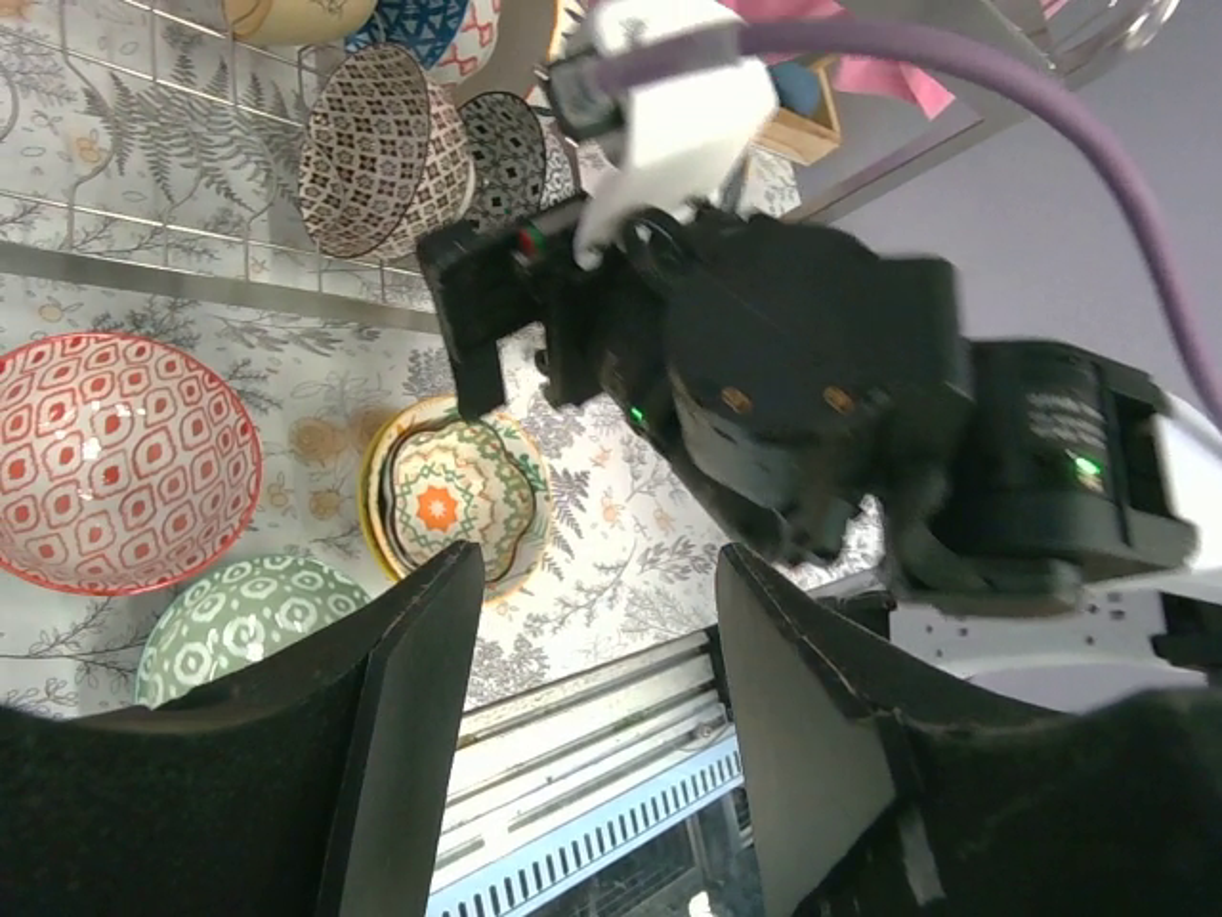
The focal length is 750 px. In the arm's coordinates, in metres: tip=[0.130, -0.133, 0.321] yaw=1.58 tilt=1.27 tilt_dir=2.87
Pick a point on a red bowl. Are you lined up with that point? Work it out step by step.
Red bowl: at (128, 444)
Where the gripper would land if it went straight down: (224, 632)
Offset right in the image ≈ -0.046 m
Offset up in the image ≈ 0.091 m
Image right, in the arm's axes = (cos(yaw), sin(yaw)) = (cos(1.58), sin(1.58)) = (-0.009, 1.000)
Image up, in the arm's axes = (-sin(yaw), cos(yaw)) = (-1.000, -0.009)
Move = offset right · image right + offset up · image up = -0.046 · (-0.009, 1.000) + 0.091 · (-1.000, -0.009) = (-0.091, -0.047) m
New position = tip + move = (0.130, -0.133) + (-0.091, -0.047) = (0.039, -0.180) m
Distance to move = √((-0.091)² + (-0.047)²) = 0.102 m
Lined up (within 0.02 m)? 0.102 ≥ 0.02, so no
